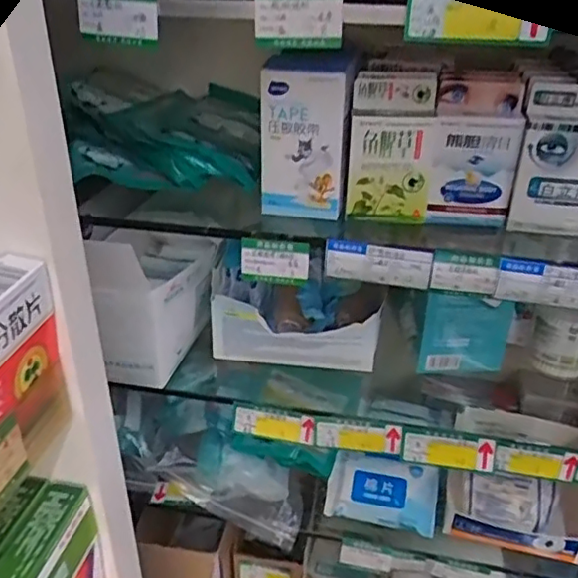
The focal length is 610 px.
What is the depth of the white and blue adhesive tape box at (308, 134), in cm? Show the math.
Opposite edges: (310, 51), (295, 218)
True span ≈ 14.2 cm
Span in the image = √((310 − 295)² + (218 − 51)²) = 168 px
Depth = focal length × true span / span in the image = 610 × 14.2 / 168 = 51.6 cm
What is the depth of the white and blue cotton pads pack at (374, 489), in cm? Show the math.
Opposite edges: (327, 481), (436, 503)
True span ≈ 13.5 cm
Span in the image = √((436 − 327)² + (503 − 481)²) = 111 px
Depth = focal length × true span / span in the image = 610 × 13.5 / 111 = 74.2 cm
